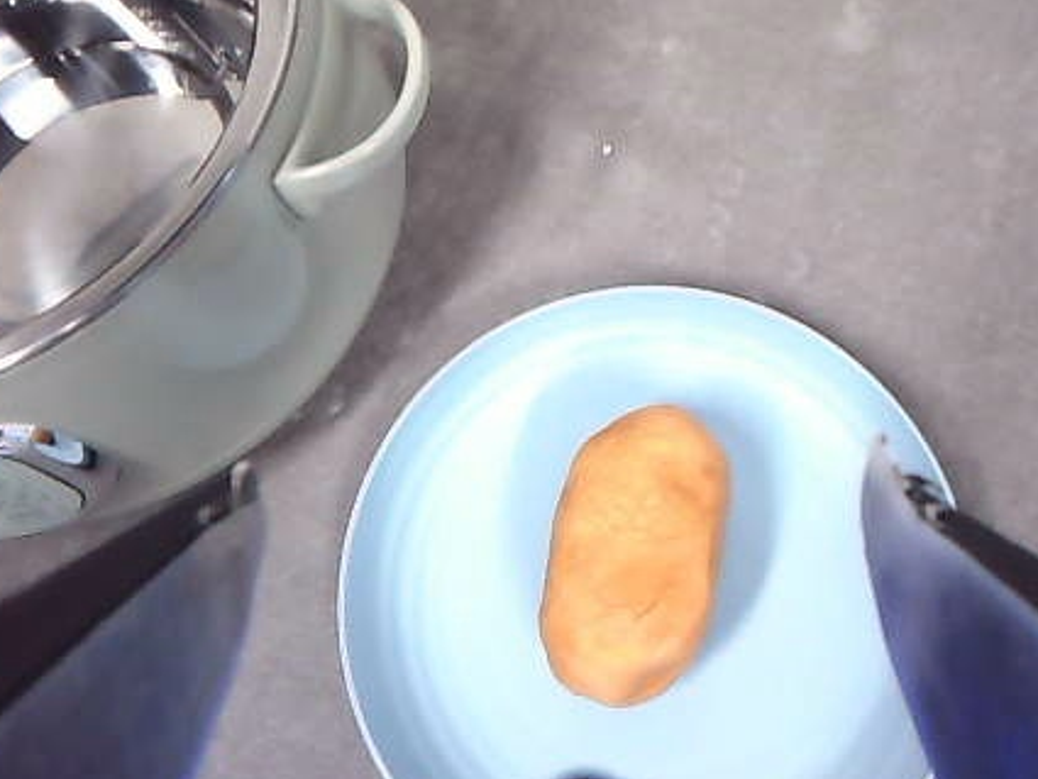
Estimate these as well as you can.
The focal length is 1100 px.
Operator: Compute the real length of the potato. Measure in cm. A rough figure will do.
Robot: 9 centimeters
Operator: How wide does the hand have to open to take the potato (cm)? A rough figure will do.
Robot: 5 centimeters
